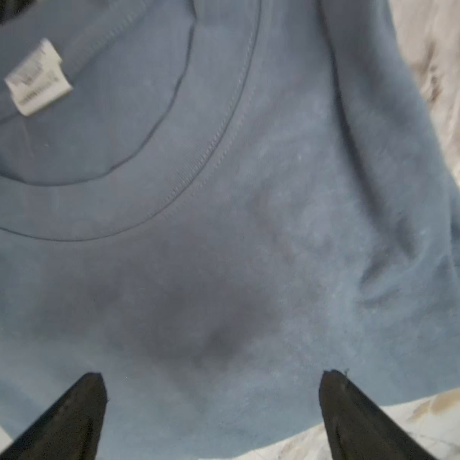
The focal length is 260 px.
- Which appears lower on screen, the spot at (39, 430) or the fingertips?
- the spot at (39, 430)
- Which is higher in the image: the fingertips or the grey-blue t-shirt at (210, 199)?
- the grey-blue t-shirt at (210, 199)
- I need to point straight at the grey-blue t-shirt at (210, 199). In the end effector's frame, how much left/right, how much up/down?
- left by 0.2 cm; up by 4.9 cm
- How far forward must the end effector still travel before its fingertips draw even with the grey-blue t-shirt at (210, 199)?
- ~5.0 cm
